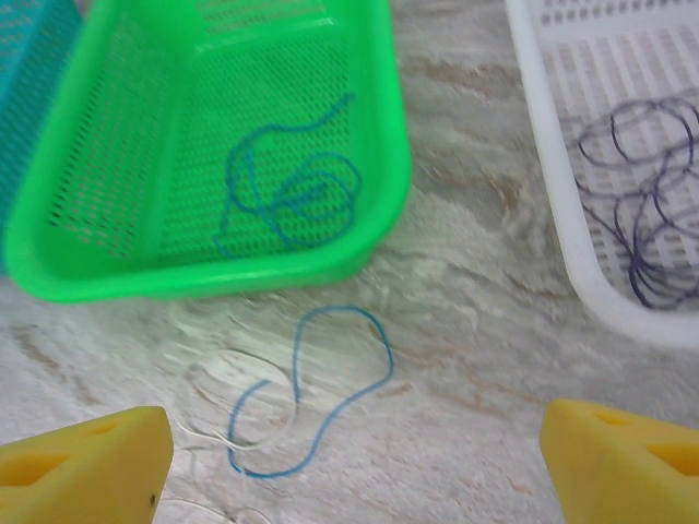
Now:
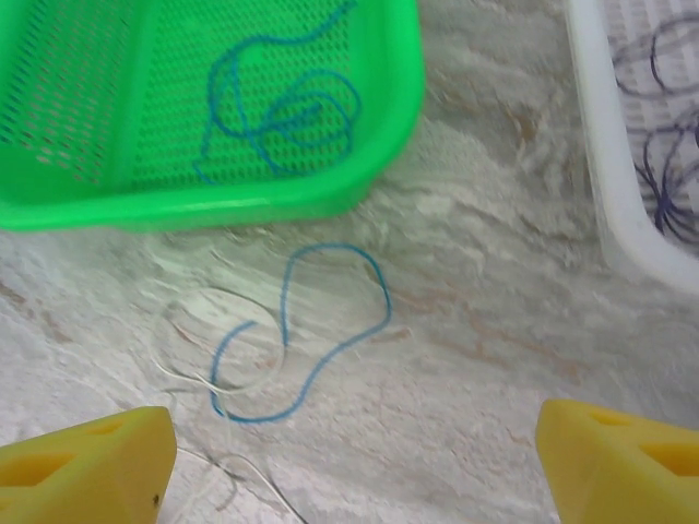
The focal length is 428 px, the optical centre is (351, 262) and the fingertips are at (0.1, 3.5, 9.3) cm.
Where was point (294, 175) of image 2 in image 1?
[303, 246]
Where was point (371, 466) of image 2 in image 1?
[380, 518]
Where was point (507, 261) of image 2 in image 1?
[498, 317]
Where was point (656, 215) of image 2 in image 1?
[630, 271]
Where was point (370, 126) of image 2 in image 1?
[369, 199]
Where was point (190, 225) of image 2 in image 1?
[210, 293]
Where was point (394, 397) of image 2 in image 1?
[399, 449]
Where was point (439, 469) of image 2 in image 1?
[445, 520]
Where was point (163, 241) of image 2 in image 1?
[185, 308]
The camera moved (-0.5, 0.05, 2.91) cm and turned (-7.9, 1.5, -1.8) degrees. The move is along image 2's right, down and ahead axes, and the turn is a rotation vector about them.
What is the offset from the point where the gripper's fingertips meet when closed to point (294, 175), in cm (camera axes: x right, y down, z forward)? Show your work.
Same point in image 1: (303, 246)
Lens distortion: small
Without the rotation = (303, 246) rotated by (7.9, -1.5, 1.8) degrees = (292, 184)
Parallax in y = 184 − 175 = 9 px, too small to triangulate
Depth ≈ 30.2 cm
Right of the camera = (x − centre x) × depth ÷ focal length = (294 − 351) × 30.2 ÷ 428 = -4.0 cm
Down from the camera = (y − centre y) × depth ÷ focal length = (175 − 262) × 30.2 ÷ 428 = -6.1 cm
From the fingertips = (right, down, depth) − fingertips = (-4.0, -6.1, 30.2) − (0.1, 3.5, 9.3) = (-4.1, -9.6, 20.9) cm
Between the fingers? no
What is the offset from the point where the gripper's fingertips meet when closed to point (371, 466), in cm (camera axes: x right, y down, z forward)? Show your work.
Same point in image 1: (380, 518)
Lens distortion: small
Without the rotation = (380, 518) rotated by (7.9, -1.5, 1.8) degrees = (361, 444)
Parallax in y = 444 − 466 = -22 px
Pixels from centre = 444 − 262 = 182 px
Depth = (focal length × move down − pixels from centre × move ahead) ÷ parallax = (428 × 0.05 − 182 × 2.91) ÷ (-22) = (21.4 − 529.62) ÷ (-22) = -508.22 ÷ (-22) = 23.1 cm
Right of the camera = (x − centre x) × depth ÷ focal length = (371 − 351) × 23.1 ÷ 428 = 1.1 cm
Down from the camera = (y − centre y) × depth ÷ focal length = (466 − 262) × 23.1 ÷ 428 = 11.0 cm
From the fingertips = (right, down, depth) − fingertips = (1.1, 11.0, 23.1) − (0.1, 3.5, 9.3) = (1.0, 7.5, 13.8) cm
Between the fingers? no
